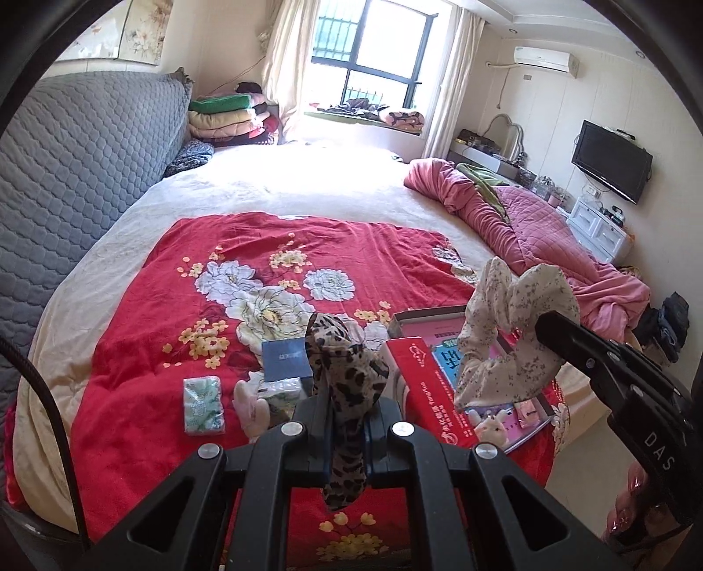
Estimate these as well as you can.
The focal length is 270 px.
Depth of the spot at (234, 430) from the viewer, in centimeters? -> 30.4 cm
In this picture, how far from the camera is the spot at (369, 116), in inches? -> 100.1 in
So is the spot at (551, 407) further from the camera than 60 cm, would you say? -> No
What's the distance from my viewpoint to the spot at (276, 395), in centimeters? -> 29.3 cm
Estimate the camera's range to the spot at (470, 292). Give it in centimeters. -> 60.8 cm
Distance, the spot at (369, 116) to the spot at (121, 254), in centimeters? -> 302.2 cm
